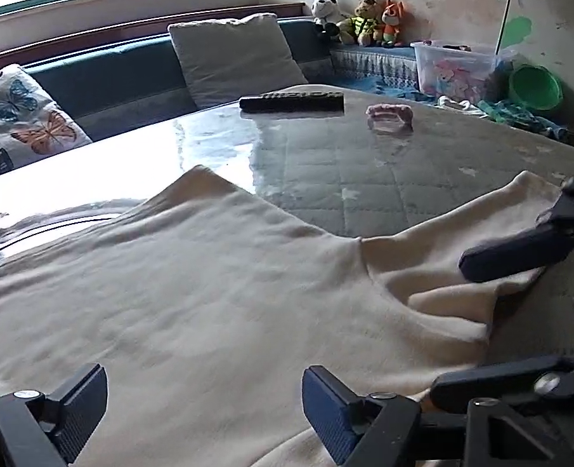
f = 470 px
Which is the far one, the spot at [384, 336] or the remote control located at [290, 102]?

Of the spot at [384, 336] and the remote control located at [290, 102], the more distant from the viewpoint is the remote control located at [290, 102].

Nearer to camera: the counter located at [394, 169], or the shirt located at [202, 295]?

Checking the counter located at [394, 169] against the shirt located at [202, 295], the one with less depth is the shirt.

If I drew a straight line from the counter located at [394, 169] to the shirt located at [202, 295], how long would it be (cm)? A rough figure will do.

distance from the counter located at [394, 169] to the shirt located at [202, 295] is roughly 26 cm

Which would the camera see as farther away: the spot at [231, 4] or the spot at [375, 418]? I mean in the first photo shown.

Out of the spot at [231, 4] and the spot at [375, 418], the one further from the camera is the spot at [231, 4].

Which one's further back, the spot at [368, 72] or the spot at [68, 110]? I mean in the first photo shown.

From the camera's viewpoint, the farther of the spot at [368, 72] and the spot at [68, 110] is the spot at [368, 72].

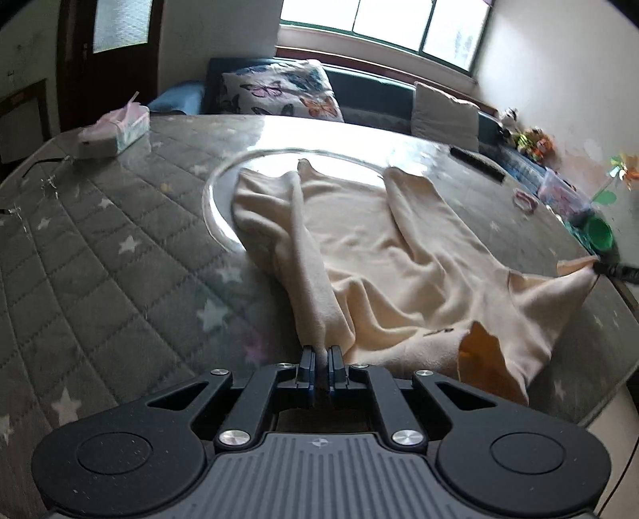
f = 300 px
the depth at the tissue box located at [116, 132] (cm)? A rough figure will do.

The distance between the camera and the tissue box located at [116, 132] comes out to 32 cm.

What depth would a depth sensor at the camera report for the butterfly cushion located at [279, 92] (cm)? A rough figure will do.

In camera coordinates, the butterfly cushion located at [279, 92] has a depth of 132 cm.

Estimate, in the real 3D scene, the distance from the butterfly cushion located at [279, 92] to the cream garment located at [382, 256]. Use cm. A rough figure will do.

The segment joining the butterfly cushion located at [279, 92] and the cream garment located at [382, 256] has a length of 145 cm.

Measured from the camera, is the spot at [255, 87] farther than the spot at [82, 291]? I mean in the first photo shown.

yep

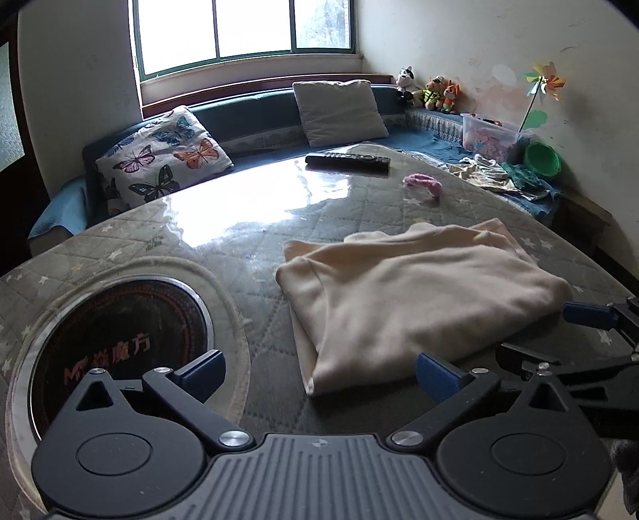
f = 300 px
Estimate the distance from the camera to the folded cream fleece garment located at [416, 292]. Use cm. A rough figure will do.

The distance from the camera to the folded cream fleece garment located at [416, 292] is 24 cm.

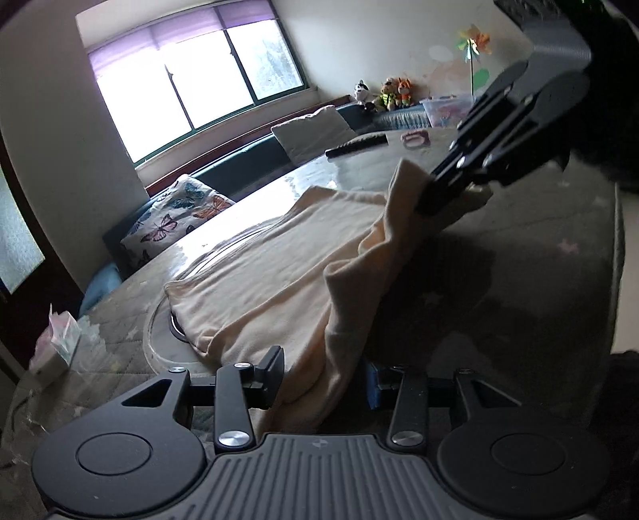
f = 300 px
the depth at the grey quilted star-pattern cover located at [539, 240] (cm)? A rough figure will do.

The grey quilted star-pattern cover located at [539, 240] lies at roughly 20 cm from the camera.

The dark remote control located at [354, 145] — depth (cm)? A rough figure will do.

The range from the camera to the dark remote control located at [354, 145] is 68 cm.

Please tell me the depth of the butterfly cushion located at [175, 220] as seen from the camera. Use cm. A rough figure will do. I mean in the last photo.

The range from the camera to the butterfly cushion located at [175, 220] is 144 cm.

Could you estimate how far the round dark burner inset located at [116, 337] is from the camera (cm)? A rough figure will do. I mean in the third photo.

The round dark burner inset located at [116, 337] sits 24 cm from the camera.

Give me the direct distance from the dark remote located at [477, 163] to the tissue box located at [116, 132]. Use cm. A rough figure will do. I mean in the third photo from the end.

The Euclidean distance from the dark remote located at [477, 163] to the tissue box located at [116, 132] measures 76 cm.

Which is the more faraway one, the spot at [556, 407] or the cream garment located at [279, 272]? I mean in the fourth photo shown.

Of the spot at [556, 407] and the cream garment located at [279, 272], the one farther from the camera is the cream garment located at [279, 272].

